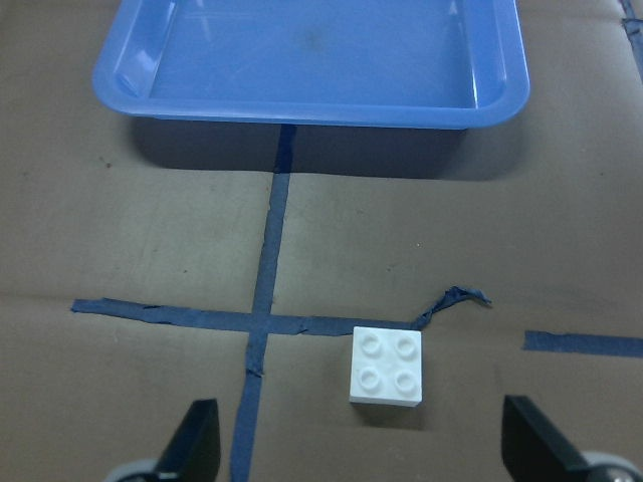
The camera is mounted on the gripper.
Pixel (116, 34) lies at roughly 11.9 inches from the camera.
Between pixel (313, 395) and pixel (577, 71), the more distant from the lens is pixel (577, 71).
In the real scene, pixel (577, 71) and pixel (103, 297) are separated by 13.2 inches, point to point.
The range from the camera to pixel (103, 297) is 10.0 inches.
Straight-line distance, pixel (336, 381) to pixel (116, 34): 10.1 inches.
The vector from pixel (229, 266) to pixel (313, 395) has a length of 3.3 inches.
